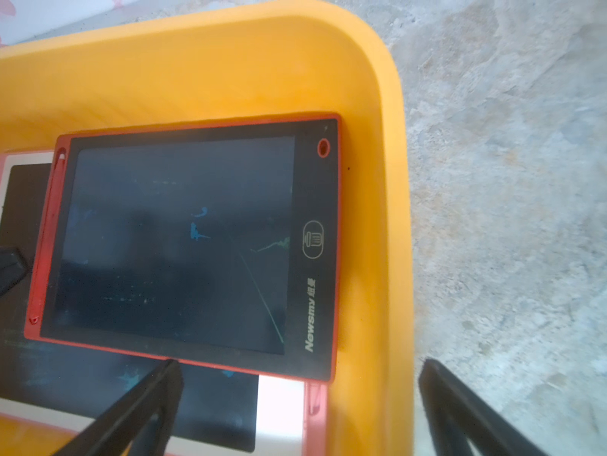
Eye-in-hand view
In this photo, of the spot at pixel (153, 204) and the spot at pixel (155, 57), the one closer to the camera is the spot at pixel (155, 57).
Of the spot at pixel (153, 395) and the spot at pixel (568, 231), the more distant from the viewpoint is the spot at pixel (568, 231).
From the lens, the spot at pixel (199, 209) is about 14.7 cm away.
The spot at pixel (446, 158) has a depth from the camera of 15.1 cm.
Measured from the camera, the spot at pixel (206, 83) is 13.5 cm away.
